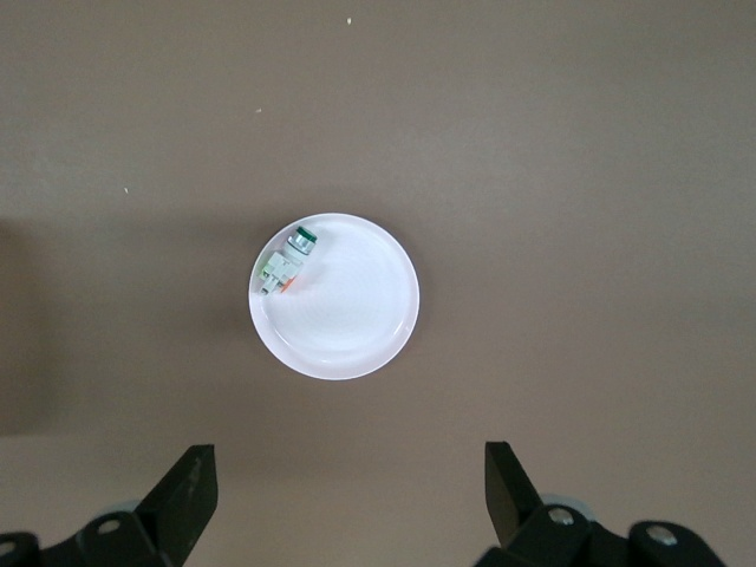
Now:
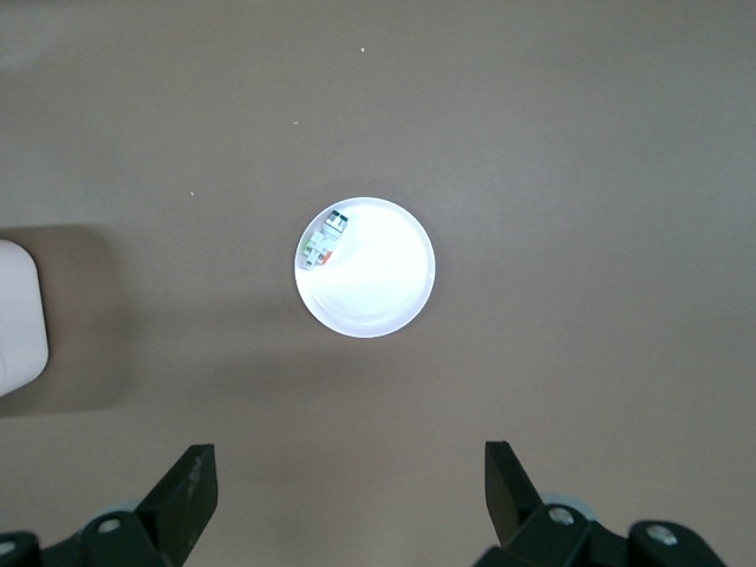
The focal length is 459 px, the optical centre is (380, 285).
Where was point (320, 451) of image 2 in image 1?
[270, 497]
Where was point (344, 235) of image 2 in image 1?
[310, 258]
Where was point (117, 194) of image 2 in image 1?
[32, 183]
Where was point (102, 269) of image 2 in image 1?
[14, 274]
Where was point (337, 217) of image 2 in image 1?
[302, 237]
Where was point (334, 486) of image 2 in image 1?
[285, 534]
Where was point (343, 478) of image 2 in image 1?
[294, 527]
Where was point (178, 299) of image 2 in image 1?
[109, 316]
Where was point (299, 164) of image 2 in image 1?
[260, 164]
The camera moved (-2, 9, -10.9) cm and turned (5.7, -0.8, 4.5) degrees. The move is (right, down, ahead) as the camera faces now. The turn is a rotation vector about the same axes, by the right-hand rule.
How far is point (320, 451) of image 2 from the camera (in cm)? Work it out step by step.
Match in image 1: (270, 497)
Lens distortion: small
Without the rotation = (270, 497) rotated by (-5.7, 0.8, -4.5) degrees = (291, 563)
Disparity in y = 563 - 451 = 112 px
Pixels from centre = 563 - 285 = 278 px
Depth = (focal length * move down - pixels from centre * move ahead) / disparity = (459 * 9 - 278 * (-10.9)) / 112 = (4131 - (-3030.2)) / 112 = 7161.2 / 112 = 63.9 cm
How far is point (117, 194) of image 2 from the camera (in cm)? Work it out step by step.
Match in image 1: (32, 183)
Lens distortion: small
Without the rotation = (32, 183) rotated by (-5.7, 0.8, -4.5) degrees = (42, 257)
Disparity in x = 42 - 117 = -75 px
Pixels from centre = 42 - 380 = -338 px
Depth = (focal length * move right - pixels from centre * move ahead) / disparity = (459 * (-2) - (-338) * (-10.9)) / (-75) = (-918 - 3684.2) / (-75) = -4602.2 / (-75) = 61.4 cm
